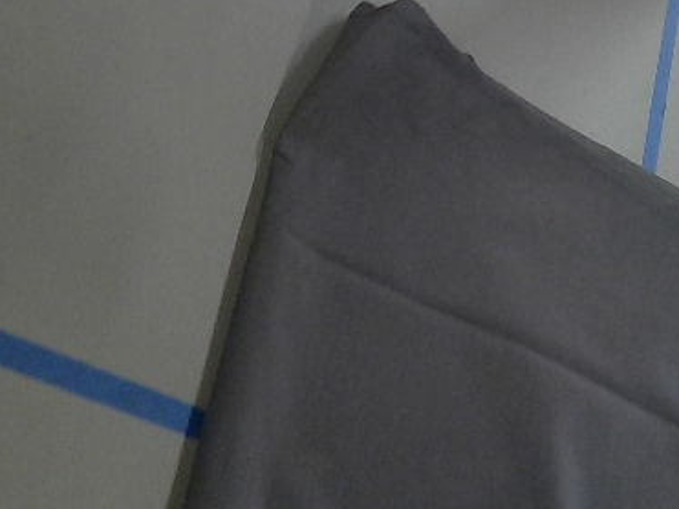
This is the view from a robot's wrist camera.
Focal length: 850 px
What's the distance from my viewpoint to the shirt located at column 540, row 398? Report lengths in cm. 35.6 cm
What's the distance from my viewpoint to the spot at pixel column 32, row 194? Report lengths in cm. 27.4 cm
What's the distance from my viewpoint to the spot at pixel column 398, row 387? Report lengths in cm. 32.3 cm
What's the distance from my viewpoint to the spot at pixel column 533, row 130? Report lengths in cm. 39.0 cm
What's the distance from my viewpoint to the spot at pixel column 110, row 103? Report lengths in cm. 29.3 cm
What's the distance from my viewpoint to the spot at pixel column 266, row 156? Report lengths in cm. 31.8 cm
